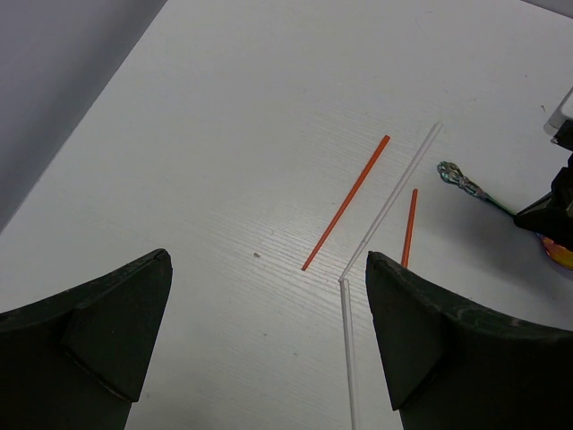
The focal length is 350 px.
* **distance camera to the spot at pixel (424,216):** 388 mm
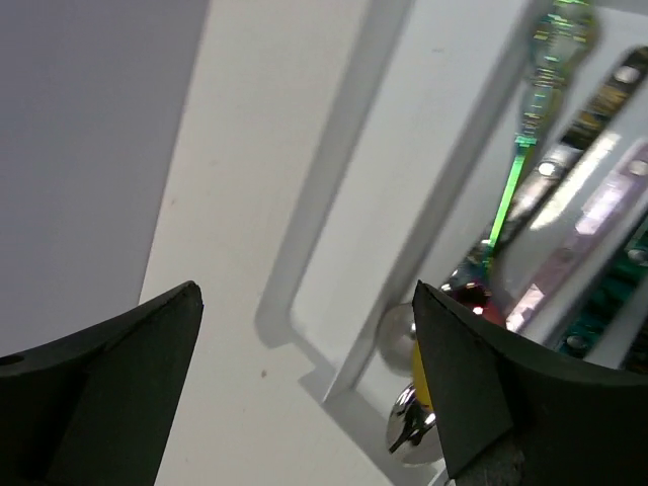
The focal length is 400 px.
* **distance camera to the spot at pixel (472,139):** 215 mm
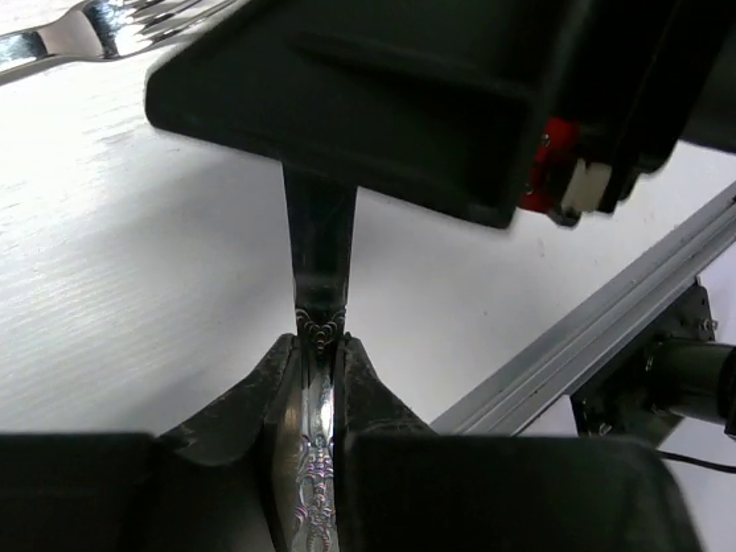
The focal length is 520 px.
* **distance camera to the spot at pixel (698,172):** 489 mm
